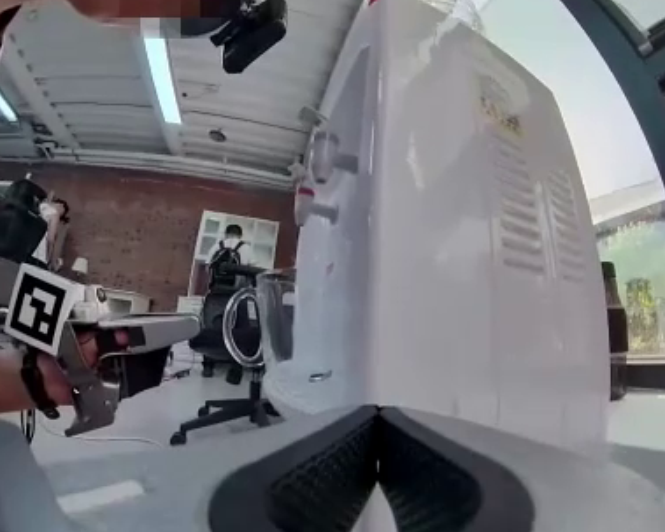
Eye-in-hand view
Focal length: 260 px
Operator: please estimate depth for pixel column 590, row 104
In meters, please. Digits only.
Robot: 0.44
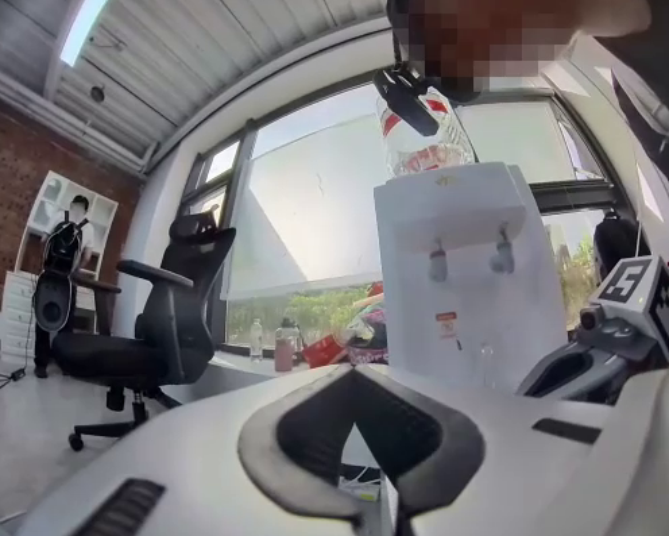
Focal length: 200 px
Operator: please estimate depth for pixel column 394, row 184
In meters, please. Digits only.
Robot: 0.36
